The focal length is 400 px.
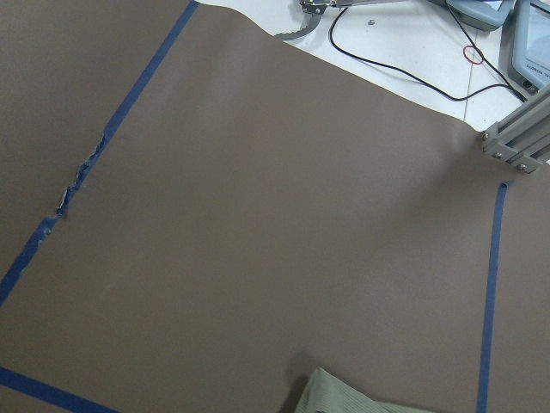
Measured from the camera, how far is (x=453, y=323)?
0.37m

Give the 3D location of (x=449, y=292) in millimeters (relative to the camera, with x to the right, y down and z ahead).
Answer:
(168, 80, 384)

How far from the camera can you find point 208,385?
0.30m

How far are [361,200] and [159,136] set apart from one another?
20.4cm

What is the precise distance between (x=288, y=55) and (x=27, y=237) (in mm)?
317

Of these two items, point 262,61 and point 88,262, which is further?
point 262,61

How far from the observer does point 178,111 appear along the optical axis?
38.7cm

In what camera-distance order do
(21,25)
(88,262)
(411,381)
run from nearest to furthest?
(88,262), (411,381), (21,25)

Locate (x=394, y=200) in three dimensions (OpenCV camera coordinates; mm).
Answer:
(122, -9, 410)

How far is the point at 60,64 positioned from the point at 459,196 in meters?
0.42

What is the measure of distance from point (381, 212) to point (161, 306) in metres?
0.23

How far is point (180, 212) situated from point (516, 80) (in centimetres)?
65.4

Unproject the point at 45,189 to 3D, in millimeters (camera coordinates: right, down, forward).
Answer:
(-188, -16, 328)

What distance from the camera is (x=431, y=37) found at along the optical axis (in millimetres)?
689

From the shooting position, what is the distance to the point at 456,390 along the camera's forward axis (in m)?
0.35

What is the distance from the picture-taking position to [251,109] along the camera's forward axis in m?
0.41

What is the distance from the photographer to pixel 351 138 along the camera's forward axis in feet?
1.40

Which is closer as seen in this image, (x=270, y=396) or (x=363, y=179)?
(x=270, y=396)

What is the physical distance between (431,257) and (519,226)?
12.4 cm

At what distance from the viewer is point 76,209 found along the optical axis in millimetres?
327

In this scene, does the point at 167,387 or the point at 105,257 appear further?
the point at 105,257

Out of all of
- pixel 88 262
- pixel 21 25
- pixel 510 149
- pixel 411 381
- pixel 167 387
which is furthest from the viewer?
pixel 510 149

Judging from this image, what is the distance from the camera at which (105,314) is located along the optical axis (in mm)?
302
